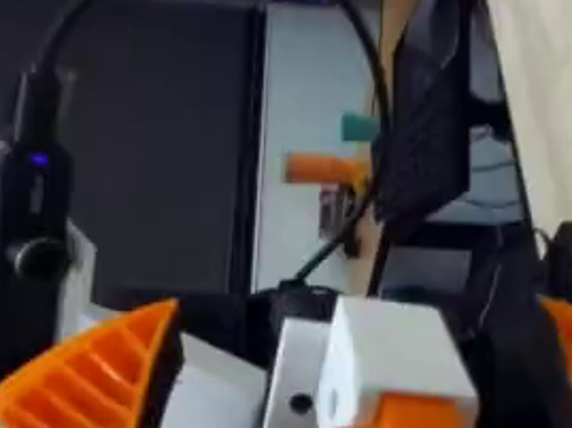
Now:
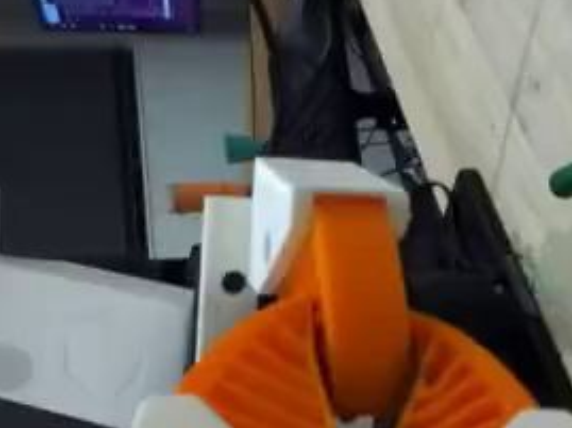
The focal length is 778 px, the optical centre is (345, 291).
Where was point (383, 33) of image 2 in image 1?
[509, 56]
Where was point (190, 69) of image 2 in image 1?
[319, 37]
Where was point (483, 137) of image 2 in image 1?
out of view
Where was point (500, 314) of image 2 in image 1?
out of view
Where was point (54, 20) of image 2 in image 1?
out of view
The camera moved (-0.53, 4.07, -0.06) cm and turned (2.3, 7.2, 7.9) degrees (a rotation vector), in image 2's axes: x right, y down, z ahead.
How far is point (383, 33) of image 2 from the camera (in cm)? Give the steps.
Match in image 1: (509, 56)
Lens distortion: small
Corrected for the turn = (509, 56) rotated by (-2.3, -7.2, -7.9) degrees = (377, 80)
Shift in y = 80 - 33 = 47 px
Pixels from centre = 80 - 291 = -211 px
Depth = (focal length · move down - pixels from centre · move ahead) / shift = (778 · 4.07 - (-211) · (-0.06)) / 47 = (3166.46 - 12.66) / 47 = 3153.8 / 47 = 67.1 cm
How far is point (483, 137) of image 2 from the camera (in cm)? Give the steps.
Match in image 1: out of view, so can't triangulate
Depth ≈ 48.5 cm
